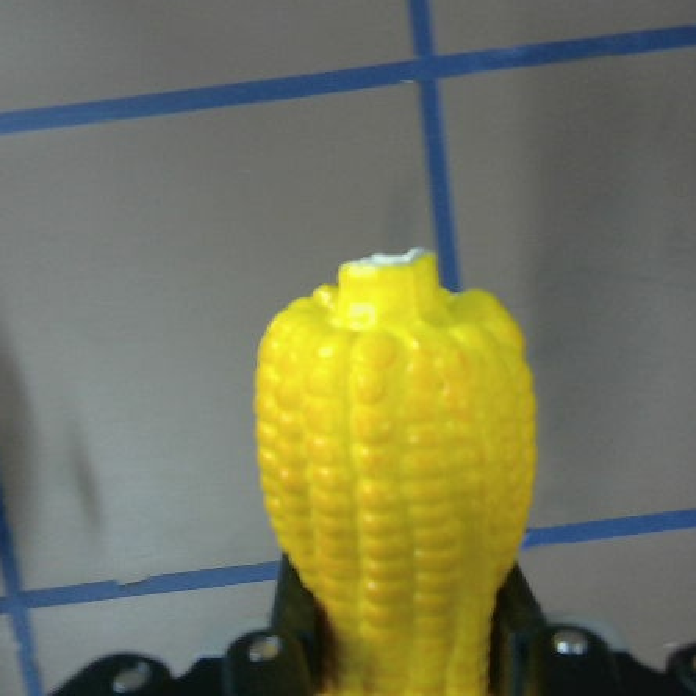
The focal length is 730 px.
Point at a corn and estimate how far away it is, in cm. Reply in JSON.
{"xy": [394, 405], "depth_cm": 11.0}
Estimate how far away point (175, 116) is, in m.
0.342
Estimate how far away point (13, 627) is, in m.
0.375
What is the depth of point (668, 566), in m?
0.372
